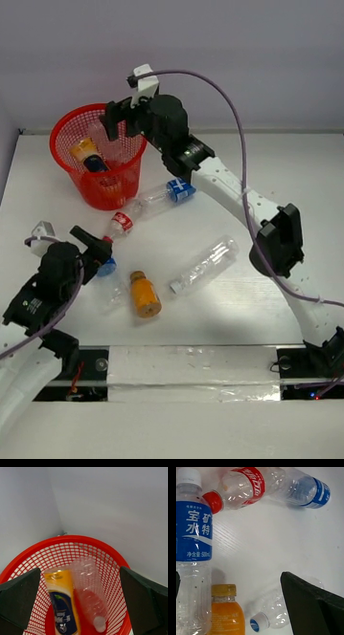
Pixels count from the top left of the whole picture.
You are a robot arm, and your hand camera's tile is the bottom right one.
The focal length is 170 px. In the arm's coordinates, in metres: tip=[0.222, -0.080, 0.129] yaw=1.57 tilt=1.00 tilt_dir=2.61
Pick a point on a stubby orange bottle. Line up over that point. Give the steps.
Stubby orange bottle: pixel (224, 624)
Going straight down, the gripper lands at: (193, 566)
Offset right in the picture ≈ 0.046 m
Offset up in the picture ≈ -0.089 m
Picture right, in the arm's axes = (cos(yaw), sin(yaw)) = (cos(1.57), sin(1.57)) = (0.001, 1.000)
Picture up, in the arm's axes = (-sin(yaw), cos(yaw)) = (-1.000, 0.001)
Move = offset right × picture right + offset up × picture up = 0.046 × (0.001, 1.000) + (-0.089) × (-1.000, 0.001) = (0.089, 0.046) m
Target = tip + move = (0.222, -0.080) + (0.089, 0.046) = (0.311, -0.034) m
Distance to move = √(0.089² + 0.046²) = 0.100 m
Lined up before the move (within 0.02 m)? 0.100 ≥ 0.02, so no
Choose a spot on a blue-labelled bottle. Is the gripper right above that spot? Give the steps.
Blue-labelled bottle: pixel (186, 558)
Going straight down, the gripper lands at: (193, 566)
Offset right in the picture ≈ -0.010 m
Offset up in the picture ≈ 0.010 m
Picture right, in the arm's axes = (cos(yaw), sin(yaw)) = (cos(1.57), sin(1.57)) = (0.001, 1.000)
Picture up, in the arm's axes = (-sin(yaw), cos(yaw)) = (-1.000, 0.001)
Move = offset right × picture right + offset up × picture up = -0.010 × (0.001, 1.000) + 0.010 × (-1.000, 0.001) = (-0.010, -0.010) m
Target = tip + move = (0.222, -0.080) + (-0.010, -0.010) = (0.212, -0.090) m
Distance to move = √((-0.010)² + (-0.010)²) = 0.014 m
Lined up (within 0.02 m)? 0.014 < 0.02, so yes
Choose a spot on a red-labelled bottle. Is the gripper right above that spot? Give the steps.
Red-labelled bottle: pixel (239, 486)
Going straight down, the gripper lands at: (193, 566)
Offset right in the picture ≈ 0.074 m
Offset up in the picture ≈ 0.107 m
Picture right, in the arm's axes = (cos(yaw), sin(yaw)) = (cos(1.57), sin(1.57)) = (0.001, 1.000)
Picture up, in the arm's axes = (-sin(yaw), cos(yaw)) = (-1.000, 0.001)
Move = offset right × picture right + offset up × picture up = 0.074 × (0.001, 1.000) + 0.107 × (-1.000, 0.001) = (-0.107, 0.074) m
Target = tip + move = (0.222, -0.080) + (-0.107, 0.074) = (0.115, -0.006) m
Distance to move = √((-0.107)² + 0.074²) = 0.130 m
Lined up (within 0.02 m)? 0.130 ≥ 0.02, so no
